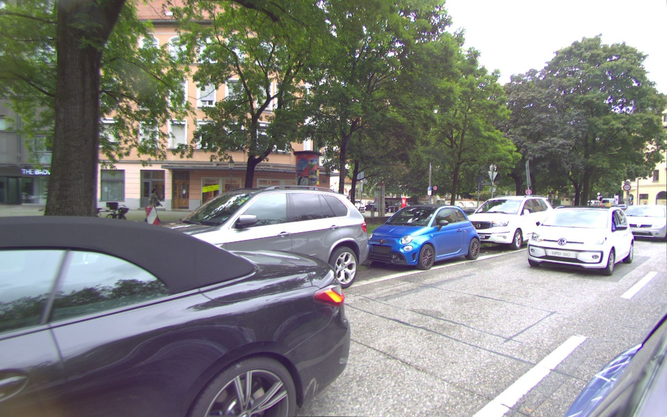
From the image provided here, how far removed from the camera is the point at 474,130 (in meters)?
19.9

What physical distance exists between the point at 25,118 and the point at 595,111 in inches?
1819

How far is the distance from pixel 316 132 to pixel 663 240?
15577 mm

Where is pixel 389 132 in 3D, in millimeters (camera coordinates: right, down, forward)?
(2990, -3388, 16962)

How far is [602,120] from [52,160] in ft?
120

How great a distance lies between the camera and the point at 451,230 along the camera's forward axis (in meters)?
8.54

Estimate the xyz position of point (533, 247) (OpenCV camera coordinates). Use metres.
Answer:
(4.86, 0.97, 8.20)

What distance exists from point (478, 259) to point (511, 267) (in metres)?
1.23

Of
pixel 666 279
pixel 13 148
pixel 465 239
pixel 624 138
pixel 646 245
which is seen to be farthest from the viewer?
pixel 624 138

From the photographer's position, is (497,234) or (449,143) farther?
(449,143)

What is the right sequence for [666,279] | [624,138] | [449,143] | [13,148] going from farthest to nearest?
[624,138] > [13,148] > [449,143] > [666,279]

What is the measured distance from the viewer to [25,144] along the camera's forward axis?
18.1m

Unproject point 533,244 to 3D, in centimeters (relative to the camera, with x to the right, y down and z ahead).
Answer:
(483, 91, 815)

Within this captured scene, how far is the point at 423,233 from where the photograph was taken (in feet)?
26.0

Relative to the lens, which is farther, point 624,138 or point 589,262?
point 624,138

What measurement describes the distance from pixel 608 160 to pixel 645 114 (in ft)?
13.9

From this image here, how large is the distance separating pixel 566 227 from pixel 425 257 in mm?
3325

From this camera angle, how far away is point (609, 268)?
731 cm

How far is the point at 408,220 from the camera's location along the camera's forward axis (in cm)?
881

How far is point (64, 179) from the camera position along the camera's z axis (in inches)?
322

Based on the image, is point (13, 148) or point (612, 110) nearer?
point (13, 148)

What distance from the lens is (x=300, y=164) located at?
64.1 ft

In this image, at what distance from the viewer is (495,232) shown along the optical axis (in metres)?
11.4
